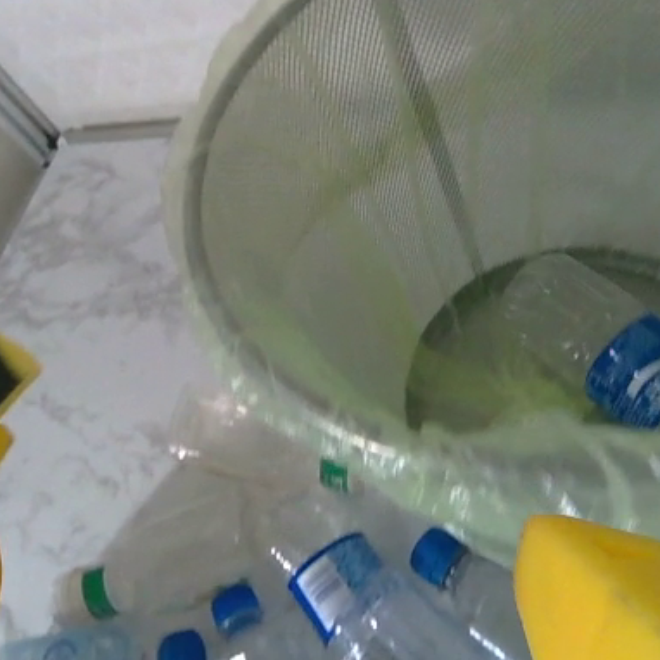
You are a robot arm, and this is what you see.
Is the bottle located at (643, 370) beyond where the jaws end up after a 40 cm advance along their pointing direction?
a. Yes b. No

b

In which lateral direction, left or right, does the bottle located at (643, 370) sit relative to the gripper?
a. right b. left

a

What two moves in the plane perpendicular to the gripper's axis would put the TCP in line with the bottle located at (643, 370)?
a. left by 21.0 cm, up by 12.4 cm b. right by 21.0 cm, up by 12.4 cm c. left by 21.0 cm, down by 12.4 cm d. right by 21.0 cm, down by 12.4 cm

d

